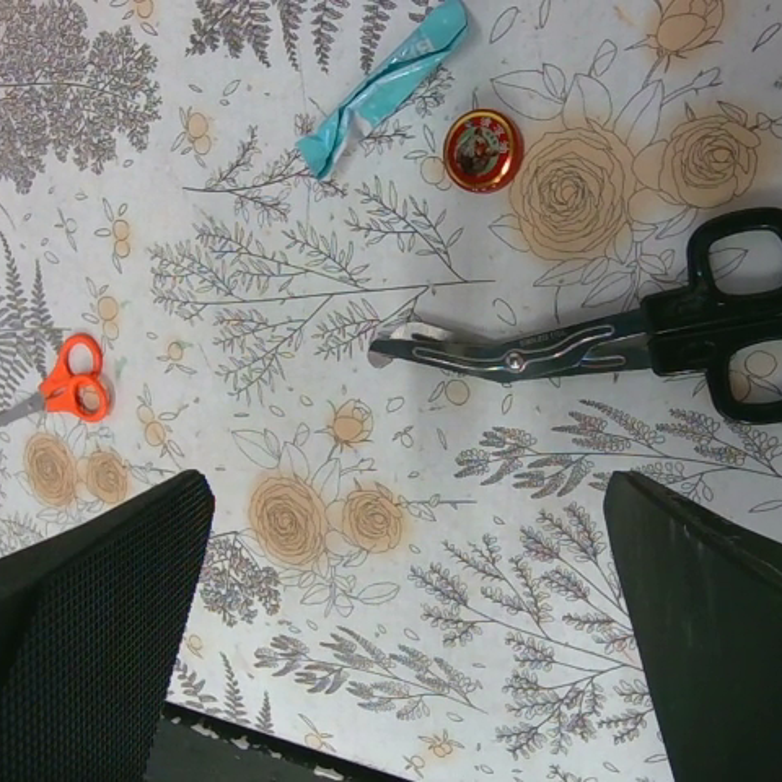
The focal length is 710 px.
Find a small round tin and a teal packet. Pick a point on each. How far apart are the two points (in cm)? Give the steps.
Small round tin: at (484, 137), depth ~ 22.4 cm
Teal packet: at (383, 90), depth ~ 23.4 cm
Gap across the image ~ 3.8 cm
Depth gap = 23.4 - 22.4 = 1.0 cm
Distance = sqrt(gap across the image**2 + depth gap**2) = sqrt(3.8**2 + 1.0**2) = 3.9 cm
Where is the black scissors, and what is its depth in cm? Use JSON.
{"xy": [696, 321], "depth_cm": 20.9}
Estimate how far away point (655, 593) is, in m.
0.121
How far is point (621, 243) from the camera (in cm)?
21.9
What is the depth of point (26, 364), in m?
0.351
